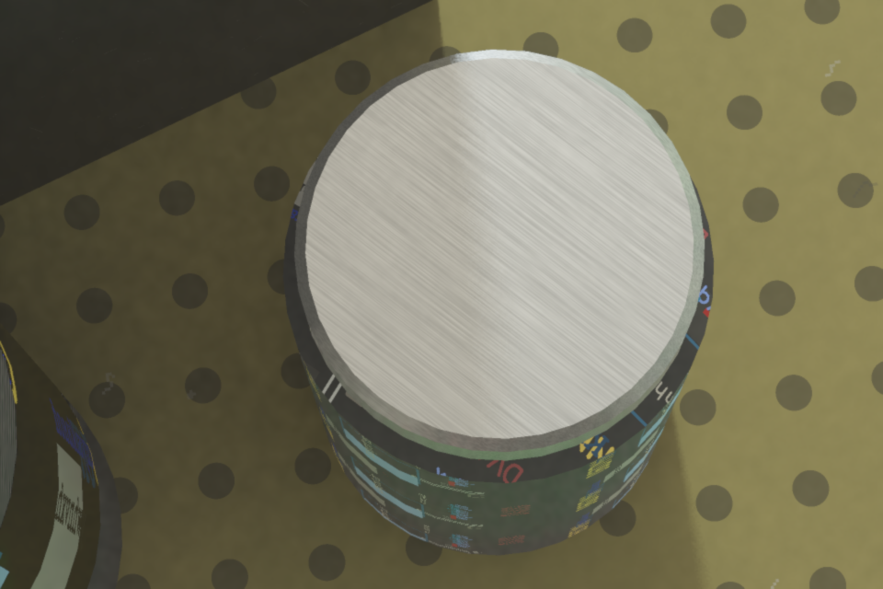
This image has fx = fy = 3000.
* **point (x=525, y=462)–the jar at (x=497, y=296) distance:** 3.1 cm
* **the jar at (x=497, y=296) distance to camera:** 50.7 cm
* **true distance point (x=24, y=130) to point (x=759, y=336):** 16.7 cm
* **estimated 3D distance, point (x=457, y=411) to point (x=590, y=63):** 18.6 cm
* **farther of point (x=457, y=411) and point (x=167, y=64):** Point (x=167, y=64)
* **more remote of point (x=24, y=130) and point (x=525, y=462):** Point (x=24, y=130)
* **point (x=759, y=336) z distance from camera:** 66.1 cm
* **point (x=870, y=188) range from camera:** 66.6 cm
